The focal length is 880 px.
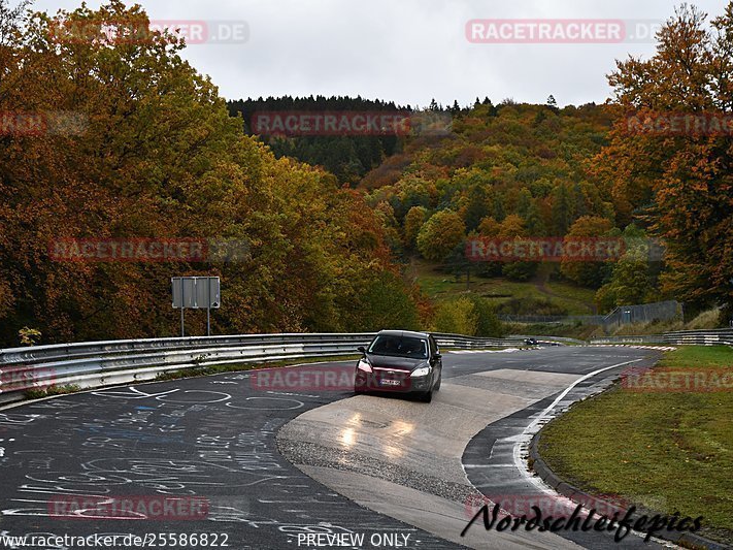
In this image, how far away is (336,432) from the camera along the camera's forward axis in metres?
15.0

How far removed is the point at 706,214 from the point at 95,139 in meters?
31.6

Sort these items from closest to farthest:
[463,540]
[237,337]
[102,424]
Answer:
[463,540] → [102,424] → [237,337]

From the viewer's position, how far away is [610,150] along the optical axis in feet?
162

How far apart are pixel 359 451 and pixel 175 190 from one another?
32.6 m

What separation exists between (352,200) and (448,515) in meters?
66.6

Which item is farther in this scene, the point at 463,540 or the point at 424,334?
the point at 424,334

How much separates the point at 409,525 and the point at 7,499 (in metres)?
3.85

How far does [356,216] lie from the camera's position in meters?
76.6

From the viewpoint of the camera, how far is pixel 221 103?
4705 centimetres

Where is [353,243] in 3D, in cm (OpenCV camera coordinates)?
(-118, -281, 7780)

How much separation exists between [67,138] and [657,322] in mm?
52602

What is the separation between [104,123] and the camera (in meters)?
38.8

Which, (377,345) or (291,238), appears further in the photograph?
(291,238)

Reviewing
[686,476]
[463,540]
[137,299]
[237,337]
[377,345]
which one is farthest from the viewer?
[137,299]

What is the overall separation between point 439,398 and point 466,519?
11434 mm

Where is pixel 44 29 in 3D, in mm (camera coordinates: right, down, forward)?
(-13360, -10190, 36559)

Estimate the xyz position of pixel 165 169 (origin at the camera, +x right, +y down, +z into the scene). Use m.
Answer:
(-9.79, -5.12, 42.96)

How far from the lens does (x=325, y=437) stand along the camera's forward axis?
14437mm

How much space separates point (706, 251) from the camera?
161ft

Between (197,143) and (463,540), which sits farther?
(197,143)

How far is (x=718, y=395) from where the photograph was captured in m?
20.2

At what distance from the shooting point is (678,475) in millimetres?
11443
